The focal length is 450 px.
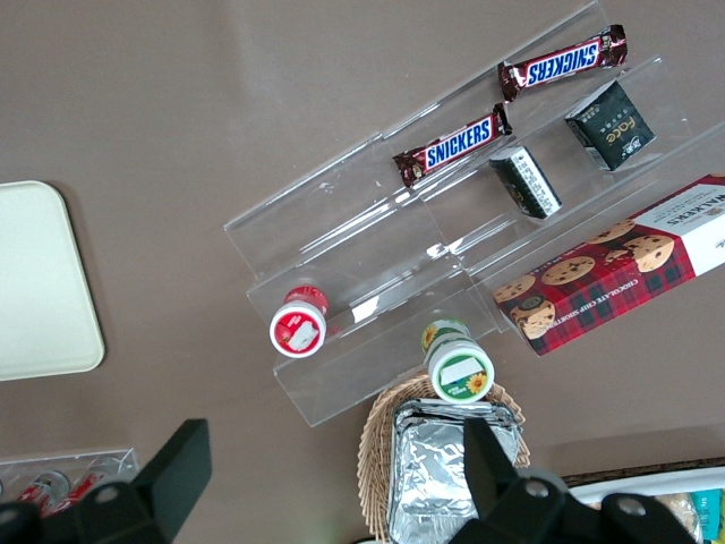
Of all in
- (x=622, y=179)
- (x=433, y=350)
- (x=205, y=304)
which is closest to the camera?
(x=433, y=350)

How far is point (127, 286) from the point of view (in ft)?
1.909

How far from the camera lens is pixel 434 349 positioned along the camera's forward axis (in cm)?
37.9

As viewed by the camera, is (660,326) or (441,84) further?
(660,326)

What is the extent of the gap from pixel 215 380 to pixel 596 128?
543mm

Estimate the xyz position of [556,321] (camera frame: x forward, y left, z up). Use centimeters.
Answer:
(38.0, -15.8, -4.4)

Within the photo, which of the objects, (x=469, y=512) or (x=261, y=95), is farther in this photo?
(x=469, y=512)

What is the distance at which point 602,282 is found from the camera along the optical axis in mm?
374

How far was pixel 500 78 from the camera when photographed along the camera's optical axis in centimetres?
50.6

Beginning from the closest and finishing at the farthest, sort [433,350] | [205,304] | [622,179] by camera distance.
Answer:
[433,350] < [622,179] < [205,304]

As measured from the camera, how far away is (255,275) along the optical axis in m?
0.578

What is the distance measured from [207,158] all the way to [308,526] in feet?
1.782

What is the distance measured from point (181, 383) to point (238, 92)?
1.273 feet

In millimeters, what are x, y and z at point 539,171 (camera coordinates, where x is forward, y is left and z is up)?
(427, -161, 92)

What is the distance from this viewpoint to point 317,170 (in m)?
0.550

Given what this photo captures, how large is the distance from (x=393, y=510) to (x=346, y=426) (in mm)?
123

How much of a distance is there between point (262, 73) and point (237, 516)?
615 millimetres

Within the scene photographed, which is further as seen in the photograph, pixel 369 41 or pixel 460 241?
pixel 460 241

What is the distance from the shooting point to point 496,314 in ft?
1.479

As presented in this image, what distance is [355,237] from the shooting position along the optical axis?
1.855 ft

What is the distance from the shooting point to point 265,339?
60.1 cm

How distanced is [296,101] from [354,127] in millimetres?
74

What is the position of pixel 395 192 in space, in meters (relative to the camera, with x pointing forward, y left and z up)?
(0.552, -0.032, 0.094)
